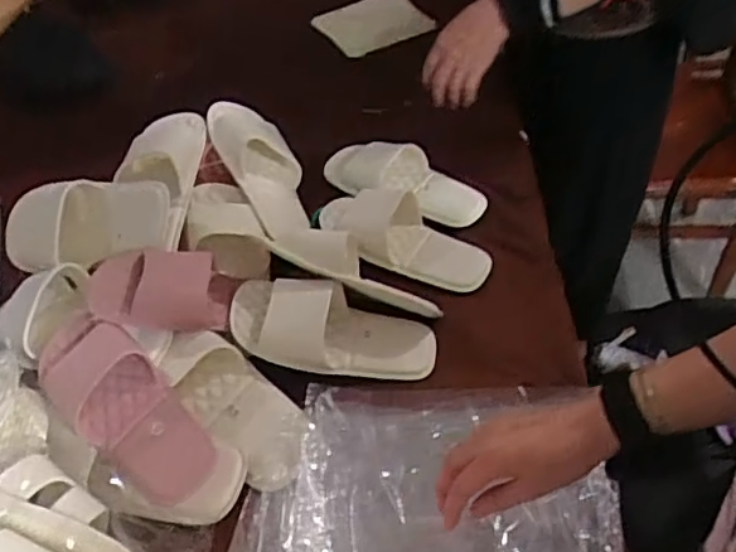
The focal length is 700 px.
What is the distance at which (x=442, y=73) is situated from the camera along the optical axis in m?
0.938

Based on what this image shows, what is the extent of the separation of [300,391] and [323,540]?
6.17 inches

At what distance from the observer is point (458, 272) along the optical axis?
84.2 centimetres

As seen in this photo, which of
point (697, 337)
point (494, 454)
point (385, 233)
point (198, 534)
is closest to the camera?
point (494, 454)

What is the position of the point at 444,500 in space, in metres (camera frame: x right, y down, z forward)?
(0.063, 0.186, 0.579)

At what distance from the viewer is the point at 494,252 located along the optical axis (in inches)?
34.13

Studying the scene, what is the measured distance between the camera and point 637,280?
1501 millimetres

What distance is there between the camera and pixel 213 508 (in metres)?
0.664

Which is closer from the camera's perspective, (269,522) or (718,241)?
(269,522)

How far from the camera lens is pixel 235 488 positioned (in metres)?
0.675

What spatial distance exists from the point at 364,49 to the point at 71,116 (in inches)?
19.88

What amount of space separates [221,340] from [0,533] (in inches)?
10.54

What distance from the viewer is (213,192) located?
0.881 metres

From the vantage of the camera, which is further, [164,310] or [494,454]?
[164,310]

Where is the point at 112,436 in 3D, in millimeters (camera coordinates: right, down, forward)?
(-246, 155, 675)

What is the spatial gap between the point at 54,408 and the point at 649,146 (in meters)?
1.106

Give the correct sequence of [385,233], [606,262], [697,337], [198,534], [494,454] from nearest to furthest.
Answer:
1. [494,454]
2. [198,534]
3. [385,233]
4. [697,337]
5. [606,262]

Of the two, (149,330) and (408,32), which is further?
(408,32)

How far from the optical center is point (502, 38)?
3.019 feet

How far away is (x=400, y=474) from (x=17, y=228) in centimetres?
59.7

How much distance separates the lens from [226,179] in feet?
2.939

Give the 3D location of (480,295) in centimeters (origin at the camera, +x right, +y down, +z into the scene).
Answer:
(13.2, 2.3, 82.1)

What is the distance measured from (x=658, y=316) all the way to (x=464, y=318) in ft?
1.769
